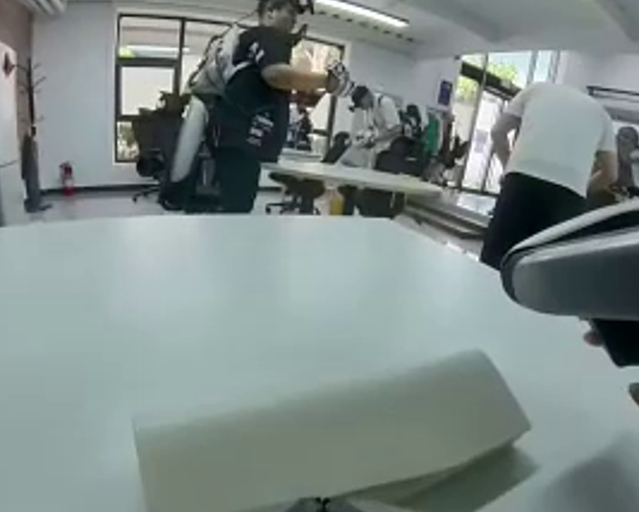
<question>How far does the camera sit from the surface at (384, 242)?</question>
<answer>1.7 feet</answer>
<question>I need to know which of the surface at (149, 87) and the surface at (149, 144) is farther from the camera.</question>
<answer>The surface at (149, 87)</answer>
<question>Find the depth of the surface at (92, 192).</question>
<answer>16.1 feet</answer>
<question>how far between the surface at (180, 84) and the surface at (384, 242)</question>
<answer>18.9 feet</answer>
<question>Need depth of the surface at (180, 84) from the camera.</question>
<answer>17.0 feet</answer>
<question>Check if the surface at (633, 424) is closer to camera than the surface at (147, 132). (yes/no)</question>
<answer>Yes</answer>
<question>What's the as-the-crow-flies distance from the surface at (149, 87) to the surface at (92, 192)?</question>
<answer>5.8 feet</answer>
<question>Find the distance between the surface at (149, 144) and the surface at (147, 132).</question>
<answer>0.5 feet</answer>
